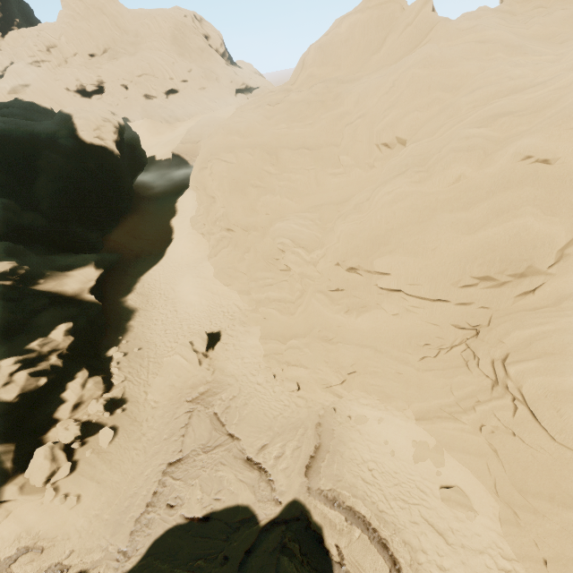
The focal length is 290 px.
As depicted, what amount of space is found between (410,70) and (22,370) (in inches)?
987

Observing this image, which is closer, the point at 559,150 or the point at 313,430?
the point at 559,150

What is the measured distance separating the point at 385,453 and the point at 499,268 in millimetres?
9113

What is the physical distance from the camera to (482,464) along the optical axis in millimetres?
10562

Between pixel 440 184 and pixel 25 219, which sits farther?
pixel 25 219

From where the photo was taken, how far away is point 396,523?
11.0 meters

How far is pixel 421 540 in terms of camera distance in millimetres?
10484

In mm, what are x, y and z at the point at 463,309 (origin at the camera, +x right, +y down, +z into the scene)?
(6919, 893, 11211)

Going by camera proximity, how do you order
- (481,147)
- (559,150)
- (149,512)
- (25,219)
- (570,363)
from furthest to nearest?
(25,219), (149,512), (481,147), (559,150), (570,363)

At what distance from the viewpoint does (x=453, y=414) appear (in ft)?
37.5

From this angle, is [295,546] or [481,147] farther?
[295,546]

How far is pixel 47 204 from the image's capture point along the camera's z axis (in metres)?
29.3

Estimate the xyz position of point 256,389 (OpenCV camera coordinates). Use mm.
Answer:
(-1718, 5870, 16406)

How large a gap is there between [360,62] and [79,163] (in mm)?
29348

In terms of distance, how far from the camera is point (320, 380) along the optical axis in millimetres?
15031

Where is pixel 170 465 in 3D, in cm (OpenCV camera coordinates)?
(-564, 869, 1394)

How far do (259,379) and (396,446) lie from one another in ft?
25.8

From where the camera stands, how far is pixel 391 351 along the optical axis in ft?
45.7

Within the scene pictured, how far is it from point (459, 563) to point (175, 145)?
206 feet

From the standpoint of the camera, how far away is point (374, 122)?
15305mm

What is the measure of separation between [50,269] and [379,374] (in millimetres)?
25321

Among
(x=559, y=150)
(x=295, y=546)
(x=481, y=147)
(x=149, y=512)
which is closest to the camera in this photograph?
(x=559, y=150)

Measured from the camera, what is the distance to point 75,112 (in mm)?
33656
